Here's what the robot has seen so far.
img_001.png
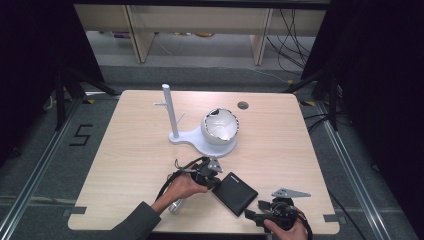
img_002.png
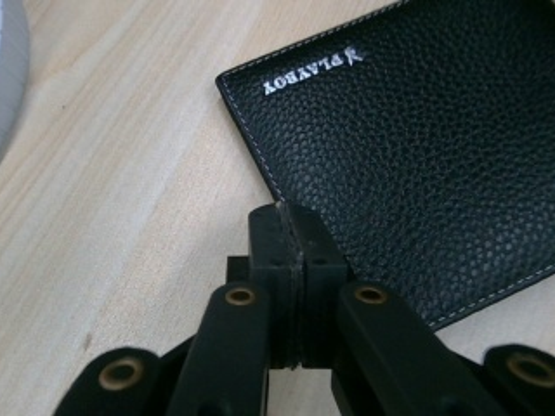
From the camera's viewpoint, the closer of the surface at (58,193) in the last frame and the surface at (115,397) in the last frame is the surface at (115,397) in the last frame.
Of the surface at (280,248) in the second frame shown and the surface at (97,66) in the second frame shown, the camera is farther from the surface at (97,66) in the second frame shown.
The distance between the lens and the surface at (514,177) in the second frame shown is 11.0 cm.
